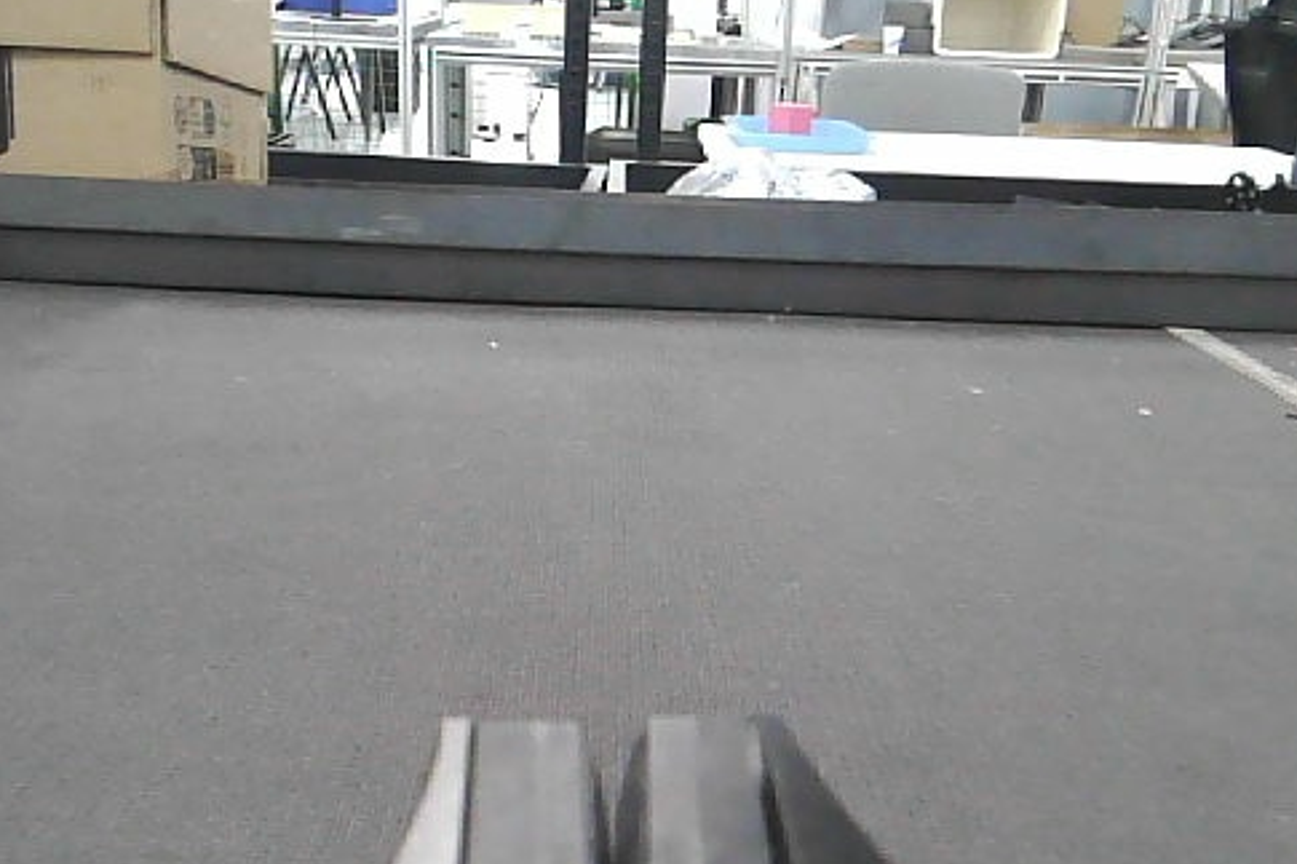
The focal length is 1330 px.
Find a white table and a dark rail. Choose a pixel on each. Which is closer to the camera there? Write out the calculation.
White table: at (1038, 153), depth ≈ 216.6 cm
Dark rail: at (611, 244), depth ≈ 93.2 cm
Comparison: 93.2 < 216.6
Answer: dark rail
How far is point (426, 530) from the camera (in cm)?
57.7
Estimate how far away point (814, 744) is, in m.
0.43
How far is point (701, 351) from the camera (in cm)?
85.6
